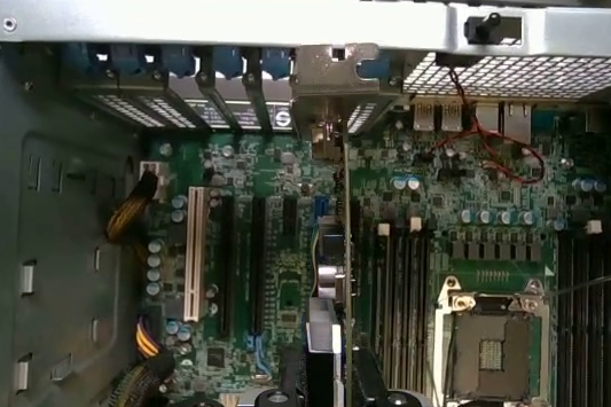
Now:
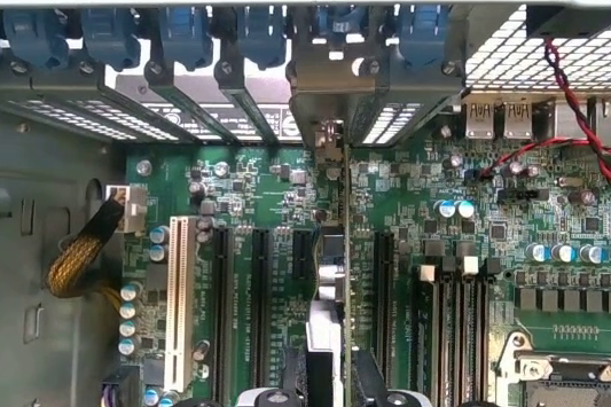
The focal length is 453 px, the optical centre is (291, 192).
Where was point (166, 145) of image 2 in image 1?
[184, 131]
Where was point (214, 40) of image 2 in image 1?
[243, 59]
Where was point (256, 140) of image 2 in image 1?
[255, 129]
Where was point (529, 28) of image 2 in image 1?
[437, 60]
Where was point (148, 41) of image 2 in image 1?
[198, 59]
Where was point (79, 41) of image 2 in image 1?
[152, 57]
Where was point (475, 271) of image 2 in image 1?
[419, 228]
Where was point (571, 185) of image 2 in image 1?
[491, 166]
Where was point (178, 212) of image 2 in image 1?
[194, 184]
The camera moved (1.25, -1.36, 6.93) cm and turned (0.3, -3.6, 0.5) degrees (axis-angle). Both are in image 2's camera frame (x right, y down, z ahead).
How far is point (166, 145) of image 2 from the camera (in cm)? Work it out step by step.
In image 1: (184, 131)
Lens distortion: small
Corrected for the turn = (184, 131) rotated by (-0.3, 3.6, -0.5) degrees = (213, 135)
Disparity in x = 213 - 166 = 47 px
Pixels from centre = 213 - 291 = -78 px
Depth = (focal length * move right - pixels from centre * move ahead) / disparity = (453 * 1.25 - (-78) * 6.93) / 47 = (566.25 - (-540.54)) / 47 = 1106.79 / 47 = 23.5 cm
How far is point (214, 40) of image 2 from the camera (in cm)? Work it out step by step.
In image 1: (243, 59)
Lens distortion: small
Corrected for the turn = (243, 59) rotated by (-0.3, 3.6, -0.5) degrees = (271, 62)
Disparity in x = 271 - 214 = 57 px
Pixels from centre = 271 - 291 = -20 px
Depth = (focal length * move right - pixels from centre * move ahead) / disparity = (453 * 1.25 - (-20) * 6.93) / 57 = (566.25 - (-138.6)) / 57 = 704.85 / 57 = 12.4 cm
